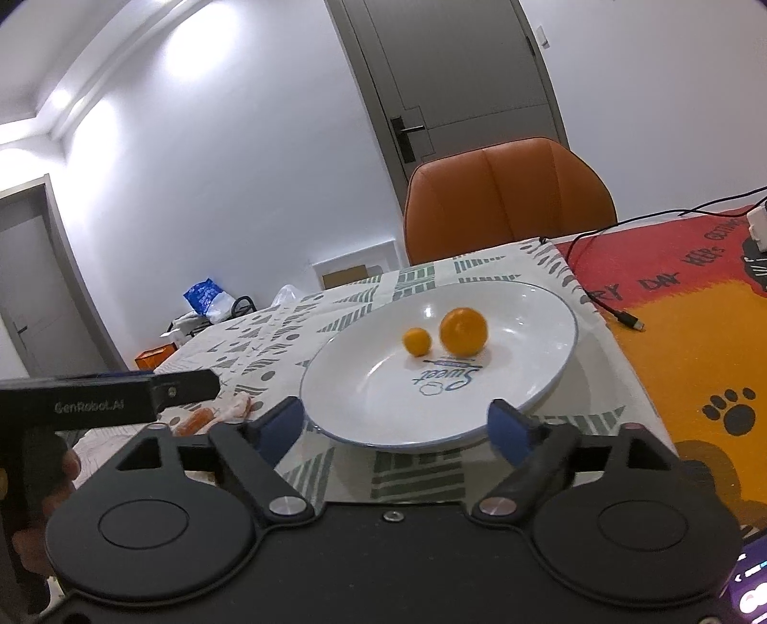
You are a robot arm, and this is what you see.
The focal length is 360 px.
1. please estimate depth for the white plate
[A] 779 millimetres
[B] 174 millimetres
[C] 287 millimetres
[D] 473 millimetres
C
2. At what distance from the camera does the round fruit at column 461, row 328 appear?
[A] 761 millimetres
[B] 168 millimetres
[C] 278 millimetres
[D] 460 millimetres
C
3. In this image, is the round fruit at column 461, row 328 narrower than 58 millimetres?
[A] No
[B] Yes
B
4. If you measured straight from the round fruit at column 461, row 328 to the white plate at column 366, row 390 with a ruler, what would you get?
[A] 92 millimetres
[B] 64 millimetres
A
